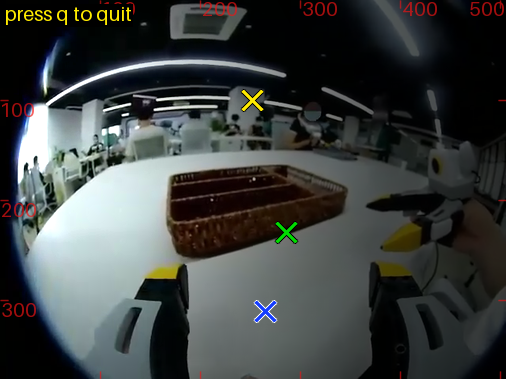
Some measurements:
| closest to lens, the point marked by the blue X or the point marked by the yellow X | point marked by the blue X |
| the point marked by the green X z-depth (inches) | 10.4 |
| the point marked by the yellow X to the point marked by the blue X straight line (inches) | 175.9 |
